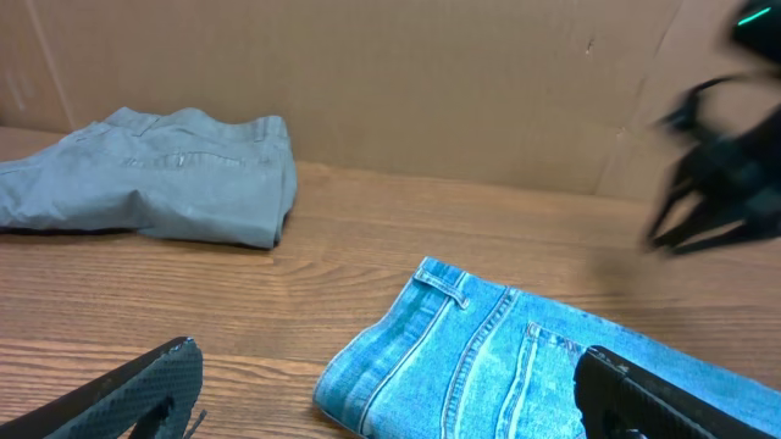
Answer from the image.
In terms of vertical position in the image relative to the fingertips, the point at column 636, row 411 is further down.
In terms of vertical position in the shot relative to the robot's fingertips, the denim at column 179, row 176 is further up.
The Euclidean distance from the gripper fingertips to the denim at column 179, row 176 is 16.1 inches.
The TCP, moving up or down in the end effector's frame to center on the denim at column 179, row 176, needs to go 2.8 inches down.
